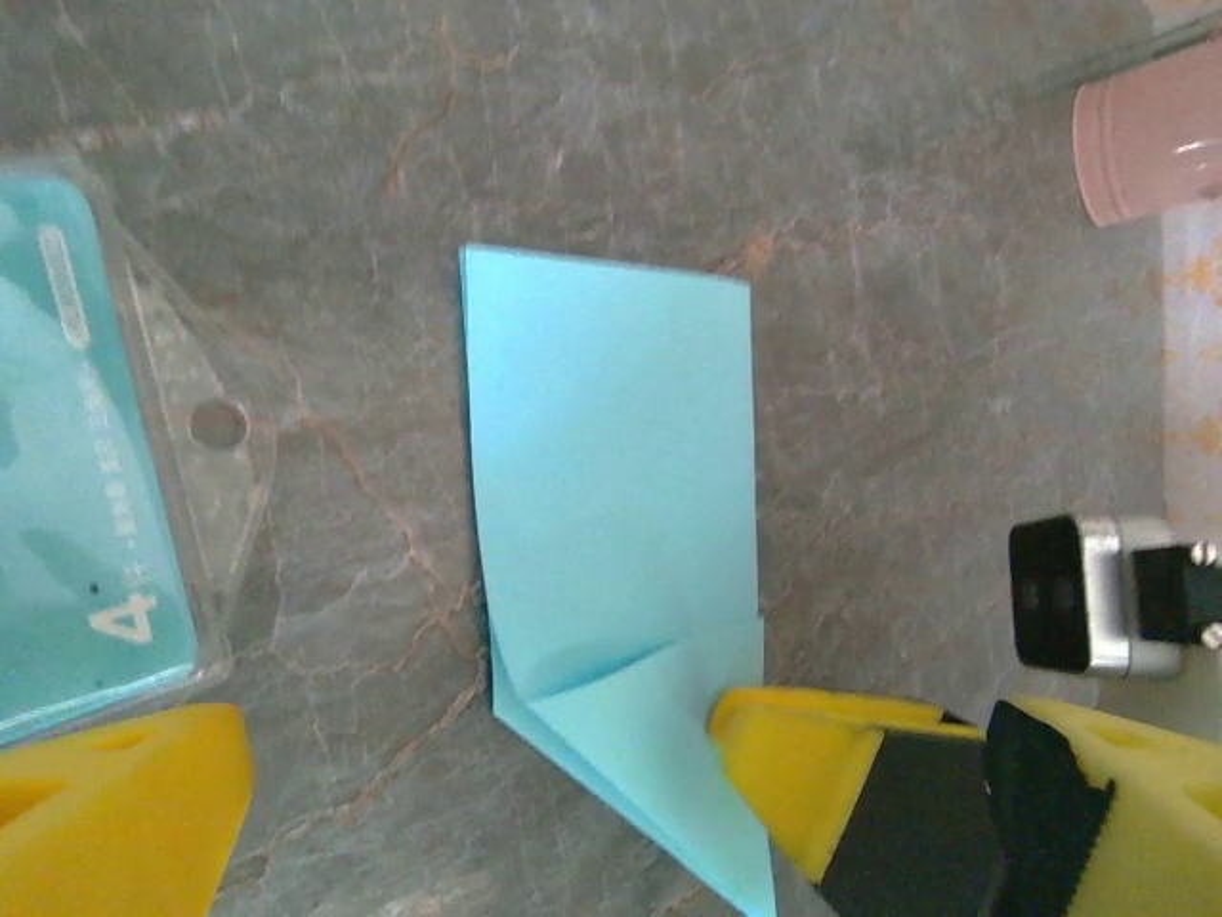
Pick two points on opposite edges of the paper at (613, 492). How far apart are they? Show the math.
Actual span ≈ 14.2 cm
Endpoints: (604, 262), (628, 820)
Span in the image = √((628 - 604)² + (820 - 262)²) = 559 px
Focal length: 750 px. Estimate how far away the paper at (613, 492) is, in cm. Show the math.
Depth = focal length · actual span / span in the image = 750 · 14.2 / 559 = 19.1 cm
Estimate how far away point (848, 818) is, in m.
0.155
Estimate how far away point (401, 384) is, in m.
0.154
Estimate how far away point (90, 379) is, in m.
0.114
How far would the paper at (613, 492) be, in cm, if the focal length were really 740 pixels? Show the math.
Depth = focal length · actual span / span in the image = 740 · 14.2 / 559 = 18.8 cm
